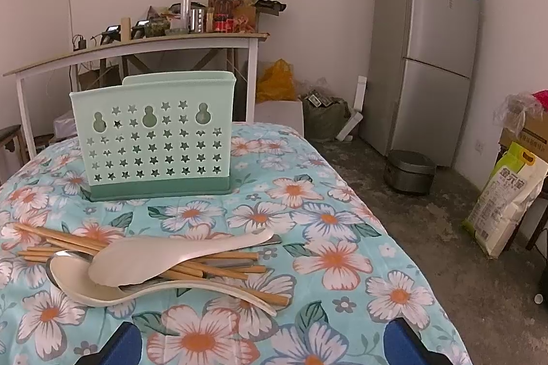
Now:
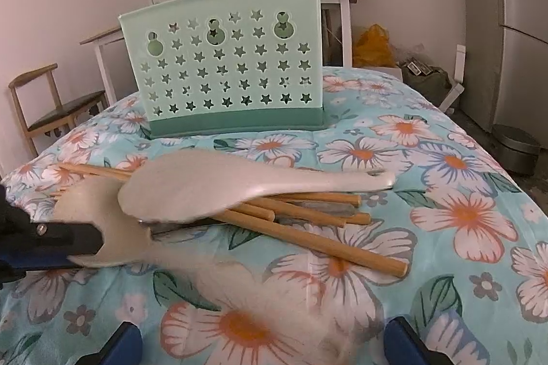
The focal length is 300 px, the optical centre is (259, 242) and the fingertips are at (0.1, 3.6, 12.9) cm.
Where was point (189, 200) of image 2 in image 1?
[141, 269]
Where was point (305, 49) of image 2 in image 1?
[218, 132]
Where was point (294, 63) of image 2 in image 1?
[209, 143]
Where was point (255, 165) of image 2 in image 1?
[183, 237]
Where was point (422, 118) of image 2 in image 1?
[308, 177]
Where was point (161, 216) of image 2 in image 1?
[125, 283]
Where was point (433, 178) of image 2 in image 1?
[311, 233]
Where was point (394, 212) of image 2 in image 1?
[281, 262]
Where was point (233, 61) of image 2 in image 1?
[162, 141]
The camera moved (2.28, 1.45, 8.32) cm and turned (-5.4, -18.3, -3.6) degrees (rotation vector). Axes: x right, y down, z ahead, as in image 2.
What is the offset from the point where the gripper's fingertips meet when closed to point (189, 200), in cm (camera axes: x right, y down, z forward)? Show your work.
Match in image 1: (141, 269)
Lens distortion: too large to triangulate
Depth by eye: about 14.9 cm
Right of the camera = (x - centre x) * depth / focal length = (189 - 259) * 14.9 / 300 = -3.5 cm
Down from the camera = (y - centre y) * depth / focal length = (200 - 242) * 14.9 / 300 = -2.1 cm
From the fingertips = (right, down, depth) - fingertips = (-3.5, -2.1, 14.9) - (0.1, 3.6, 12.9) = (-3.6, -5.7, 2.0) cm
Would the fingertips close on that exact spot? no
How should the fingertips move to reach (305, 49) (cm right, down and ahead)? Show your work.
Match in image 1: (218, 132)
Lens distortion: too large to triangulate
Depth by eye: about 21.4 cm
Right of the camera: about 3.9 cm
Down from the camera: about -16.4 cm
From the fingertips = (right, down, depth) - fingertips = (3.9, -16.4, 21.4) - (0.1, 3.6, 12.9) = (3.8, -20.0, 8.5) cm
Would the fingertips close on that exact spot? no
